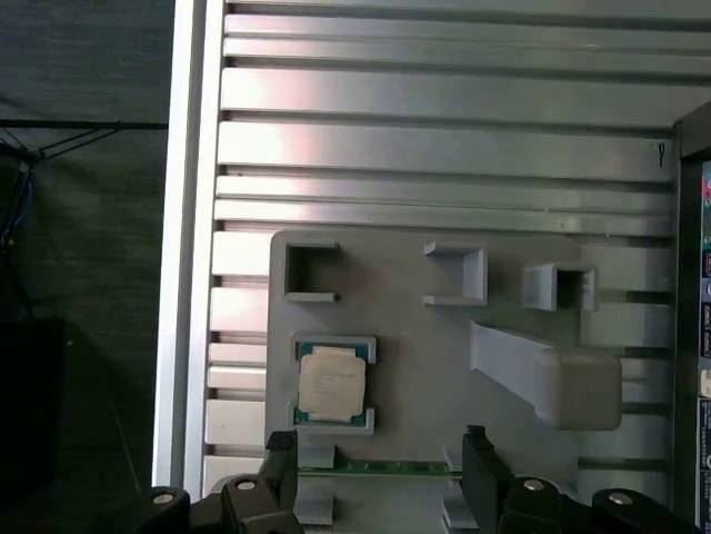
Please compute the straight-line distance between point [63, 374] and point [529, 393]. I need it in millimetres.
1303 millimeters

How far does the camera sit from point [63, 374]? I need it in millimetres.
1166 millimeters

How far is point [436, 404] away from point [92, 210]? I need it in millimetres.
1203 millimeters

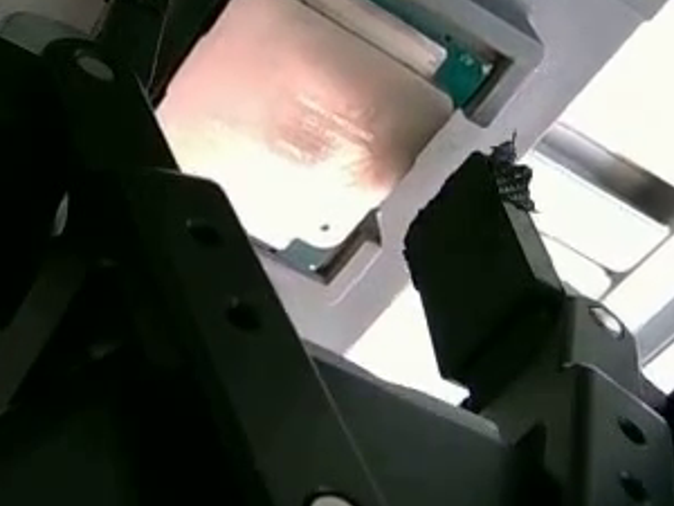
Please compute the straight-line distance between point [565, 473] and point [223, 221]. I need it in millimetres.
40 millimeters

How far does the camera sit from point [223, 43]? I need it in millimetres.
139 millimeters

How far is point [578, 257] away from point [470, 138]? I need it in millimetres.
47 millimeters

